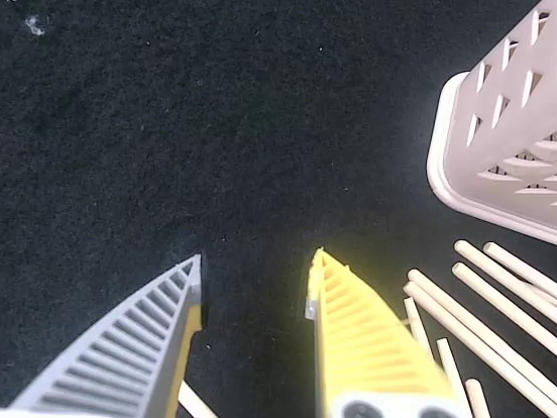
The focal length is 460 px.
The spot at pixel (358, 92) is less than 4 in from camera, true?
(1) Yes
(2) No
(2)
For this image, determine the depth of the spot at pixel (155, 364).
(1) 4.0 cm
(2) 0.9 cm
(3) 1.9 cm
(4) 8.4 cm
(4)
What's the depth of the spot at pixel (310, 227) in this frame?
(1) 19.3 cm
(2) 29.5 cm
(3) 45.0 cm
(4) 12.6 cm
(1)
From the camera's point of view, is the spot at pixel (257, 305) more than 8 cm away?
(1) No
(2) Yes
(2)
